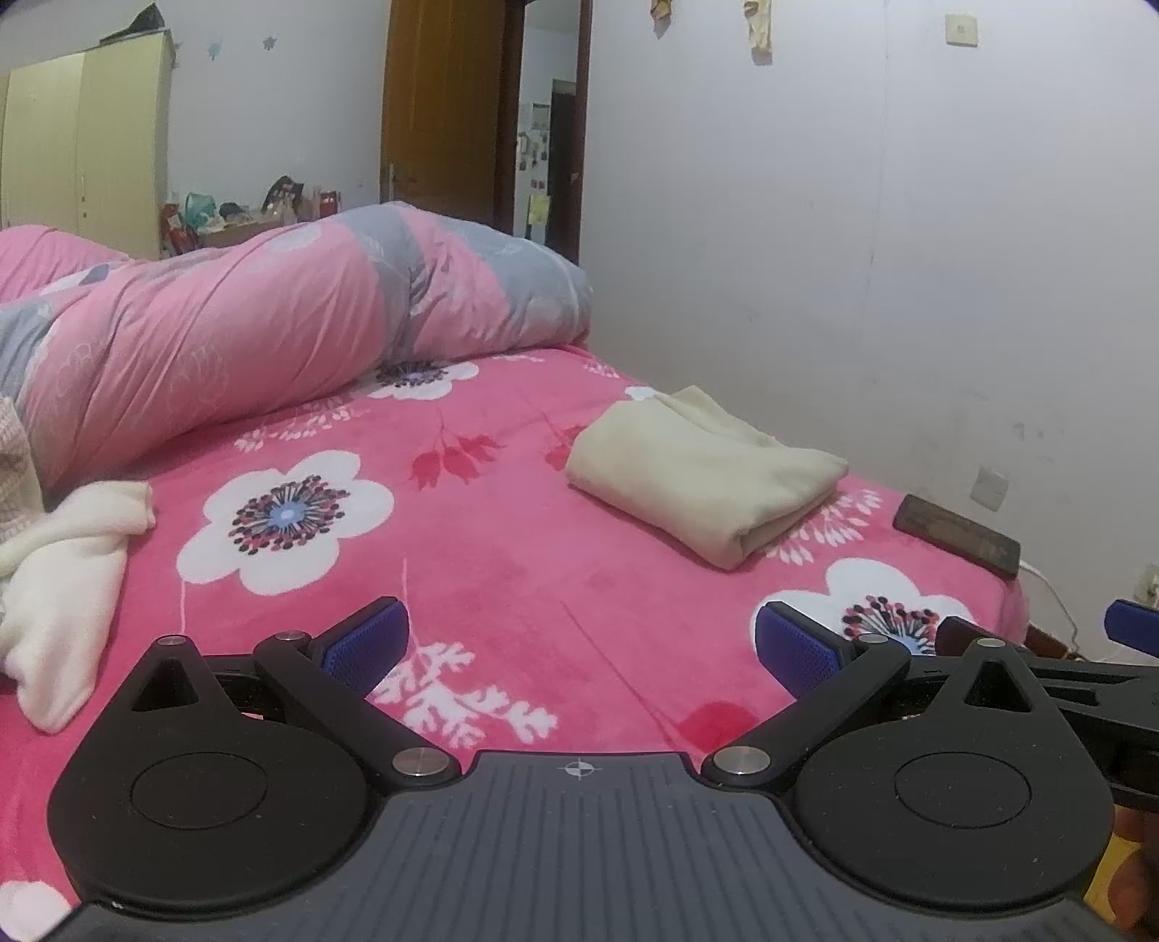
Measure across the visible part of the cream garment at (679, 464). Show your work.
Actual size: about 23.6 cm
Edge pixels: (593, 422), (796, 521)
Size in pixels = sqrt((796 - 593)^2 + (521 - 422)^2) = 226 px
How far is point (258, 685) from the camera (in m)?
0.080
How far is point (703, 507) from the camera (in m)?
0.467
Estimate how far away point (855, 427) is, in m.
1.287
